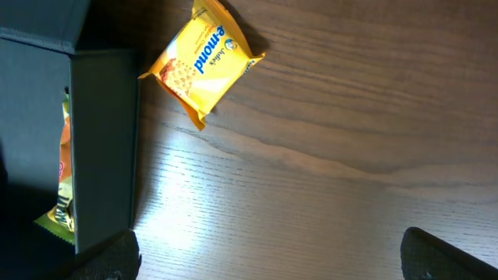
left or right of the jaws: the yellow packet at (207, 57)
A: left
B: right
Answer: A
Tell me the distance from the camera to the yellow packet at (207, 57).
A: 18.7 centimetres
B: 37.9 centimetres
Answer: A
In the camera's picture, would you move the gripper up or down to point at the yellow packet at (207, 57)?
A: up
B: down
Answer: A
